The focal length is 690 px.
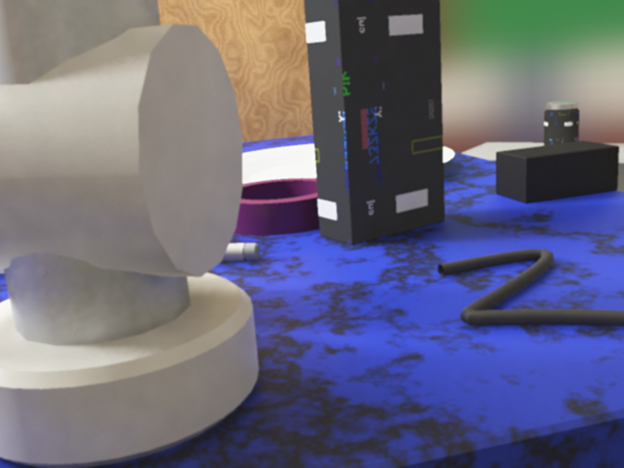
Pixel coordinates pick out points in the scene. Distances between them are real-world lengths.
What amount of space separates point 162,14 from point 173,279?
831 millimetres

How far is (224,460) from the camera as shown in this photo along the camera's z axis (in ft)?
0.74

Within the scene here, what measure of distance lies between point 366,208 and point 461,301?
0.13m

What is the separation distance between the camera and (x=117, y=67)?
0.21 m

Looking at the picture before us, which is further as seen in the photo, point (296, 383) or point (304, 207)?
point (304, 207)

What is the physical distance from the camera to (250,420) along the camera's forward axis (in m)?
0.25

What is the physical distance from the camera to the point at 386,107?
45.9cm

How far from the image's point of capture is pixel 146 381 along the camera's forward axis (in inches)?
8.72

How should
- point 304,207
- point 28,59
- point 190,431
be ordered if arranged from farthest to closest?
point 304,207
point 190,431
point 28,59

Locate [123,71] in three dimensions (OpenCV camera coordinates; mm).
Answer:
(-57, -49, 207)

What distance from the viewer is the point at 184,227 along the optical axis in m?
0.23

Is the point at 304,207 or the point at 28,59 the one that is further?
the point at 304,207

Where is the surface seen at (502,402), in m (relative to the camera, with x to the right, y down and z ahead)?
(0.068, 0.060, 0.251)

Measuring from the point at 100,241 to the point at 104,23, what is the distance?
0.229ft

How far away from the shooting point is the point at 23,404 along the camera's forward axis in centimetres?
21.8

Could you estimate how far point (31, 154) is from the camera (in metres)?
0.21

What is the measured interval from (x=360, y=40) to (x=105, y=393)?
29.6 cm
